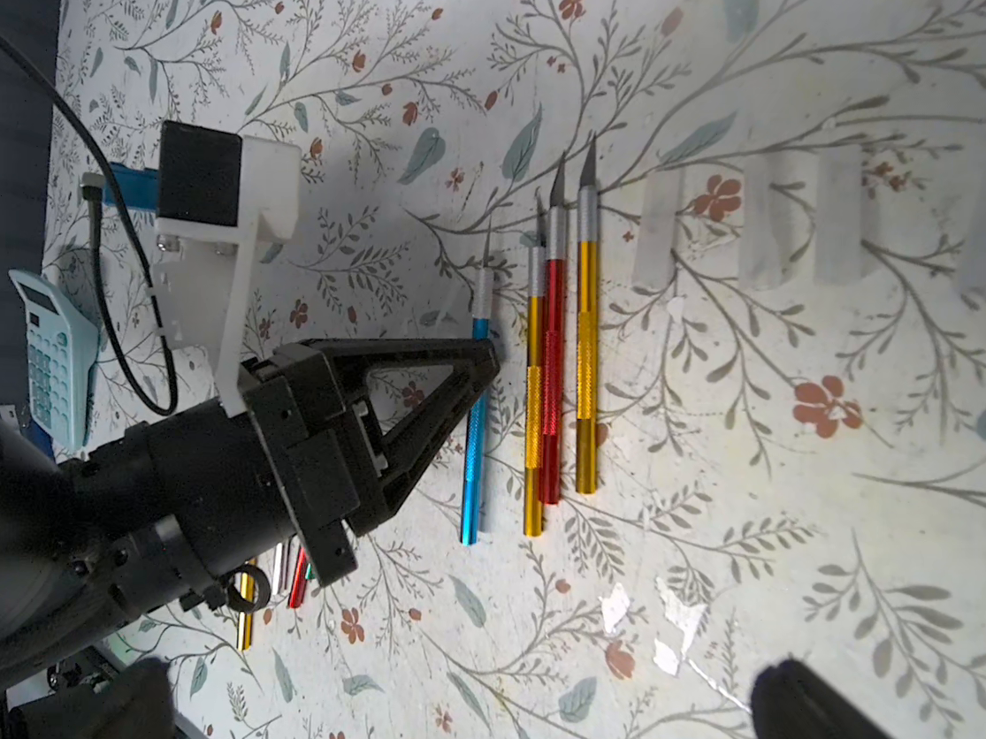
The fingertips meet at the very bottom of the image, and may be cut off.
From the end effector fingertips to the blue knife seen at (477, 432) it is 17 cm.
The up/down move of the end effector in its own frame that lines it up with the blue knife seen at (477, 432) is 6 cm down.
